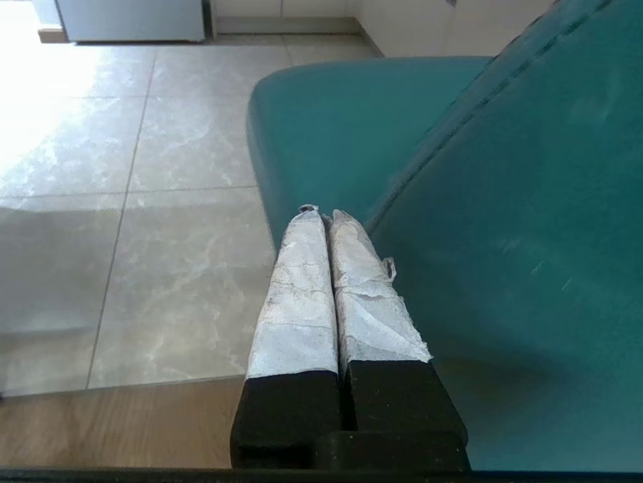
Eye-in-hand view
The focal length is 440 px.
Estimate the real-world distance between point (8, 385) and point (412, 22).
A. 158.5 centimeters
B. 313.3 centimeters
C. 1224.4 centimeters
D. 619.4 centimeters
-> A.
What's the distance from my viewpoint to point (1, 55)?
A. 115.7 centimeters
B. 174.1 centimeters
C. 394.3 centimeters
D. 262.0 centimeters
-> B.
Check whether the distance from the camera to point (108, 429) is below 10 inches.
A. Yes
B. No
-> B.
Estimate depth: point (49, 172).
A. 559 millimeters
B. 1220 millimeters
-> B.
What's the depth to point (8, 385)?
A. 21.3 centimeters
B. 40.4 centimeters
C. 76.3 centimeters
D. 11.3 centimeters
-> C.
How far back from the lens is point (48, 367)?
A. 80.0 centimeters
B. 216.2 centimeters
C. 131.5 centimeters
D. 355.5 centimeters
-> A.
